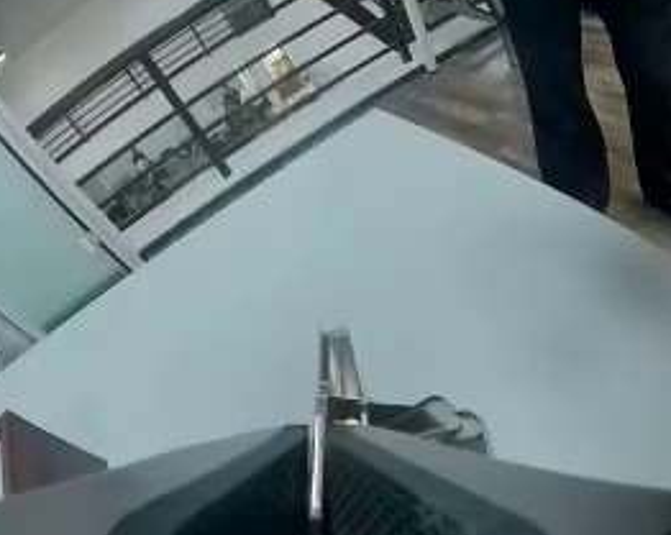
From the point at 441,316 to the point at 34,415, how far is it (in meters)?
0.427

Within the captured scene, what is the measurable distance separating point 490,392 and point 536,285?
0.076 meters

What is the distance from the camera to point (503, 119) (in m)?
1.638

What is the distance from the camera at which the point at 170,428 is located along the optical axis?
0.269 meters

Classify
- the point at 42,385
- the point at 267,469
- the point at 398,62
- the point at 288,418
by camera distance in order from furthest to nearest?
the point at 398,62 > the point at 42,385 > the point at 288,418 > the point at 267,469

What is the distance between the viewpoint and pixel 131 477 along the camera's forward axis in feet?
0.215

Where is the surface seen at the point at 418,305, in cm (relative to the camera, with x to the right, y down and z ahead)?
(5.6, 2.6, 25.9)

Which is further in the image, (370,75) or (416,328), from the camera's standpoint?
(370,75)

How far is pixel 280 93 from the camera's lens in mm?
2420

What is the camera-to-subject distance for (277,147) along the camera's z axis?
86.62 inches

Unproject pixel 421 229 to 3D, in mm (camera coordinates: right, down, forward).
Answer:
(69, -30, 305)

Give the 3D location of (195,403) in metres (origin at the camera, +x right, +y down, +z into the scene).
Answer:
(-0.105, 0.105, 0.276)

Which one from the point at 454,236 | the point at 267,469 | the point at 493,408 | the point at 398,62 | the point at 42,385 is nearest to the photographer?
the point at 267,469

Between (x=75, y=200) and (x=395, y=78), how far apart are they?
6.425ft

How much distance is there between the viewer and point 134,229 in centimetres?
227.2

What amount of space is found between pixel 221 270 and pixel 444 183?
0.751ft

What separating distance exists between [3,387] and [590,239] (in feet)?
2.167

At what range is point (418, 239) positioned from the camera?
11.77 inches

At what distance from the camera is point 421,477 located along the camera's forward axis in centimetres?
7.5

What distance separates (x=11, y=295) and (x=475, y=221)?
237.9 cm

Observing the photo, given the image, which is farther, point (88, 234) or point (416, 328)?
point (88, 234)

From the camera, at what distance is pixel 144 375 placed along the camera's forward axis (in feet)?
1.049

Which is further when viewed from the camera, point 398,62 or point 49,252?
point 398,62
